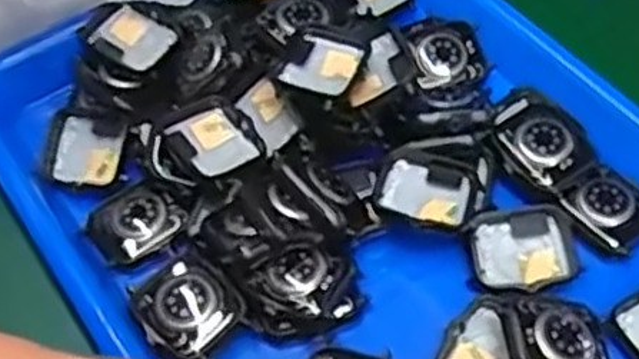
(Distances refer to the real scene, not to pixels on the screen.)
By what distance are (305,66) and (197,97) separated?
0.05 metres

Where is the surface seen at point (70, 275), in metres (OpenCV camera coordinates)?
(-0.107, 0.041, 0.385)

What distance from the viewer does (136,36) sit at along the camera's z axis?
1.490 feet

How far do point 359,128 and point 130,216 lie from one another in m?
0.11

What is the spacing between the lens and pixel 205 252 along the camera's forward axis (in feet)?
1.24

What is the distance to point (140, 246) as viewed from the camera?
39.3 cm

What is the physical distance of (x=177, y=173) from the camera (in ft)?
1.33

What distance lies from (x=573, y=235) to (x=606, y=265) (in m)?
0.02

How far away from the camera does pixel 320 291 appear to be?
36.2 centimetres

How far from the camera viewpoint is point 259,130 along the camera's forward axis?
41.0 cm

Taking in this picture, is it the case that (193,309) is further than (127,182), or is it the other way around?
(127,182)

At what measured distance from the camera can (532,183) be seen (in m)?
0.39

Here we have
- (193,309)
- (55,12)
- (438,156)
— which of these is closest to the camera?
(193,309)

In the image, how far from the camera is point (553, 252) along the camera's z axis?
0.38 meters

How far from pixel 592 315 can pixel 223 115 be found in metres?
0.18

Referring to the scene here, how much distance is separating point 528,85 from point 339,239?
5.09 inches

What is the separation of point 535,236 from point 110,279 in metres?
0.18

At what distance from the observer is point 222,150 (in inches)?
15.80

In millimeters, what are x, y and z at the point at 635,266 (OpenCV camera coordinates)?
(134, 37, 375)

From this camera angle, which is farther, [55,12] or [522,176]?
[55,12]

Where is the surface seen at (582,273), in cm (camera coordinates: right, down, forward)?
(11.0, 3.9, 37.0)

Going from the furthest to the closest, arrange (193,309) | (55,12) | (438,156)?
(55,12)
(438,156)
(193,309)

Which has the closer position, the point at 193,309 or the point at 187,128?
the point at 193,309
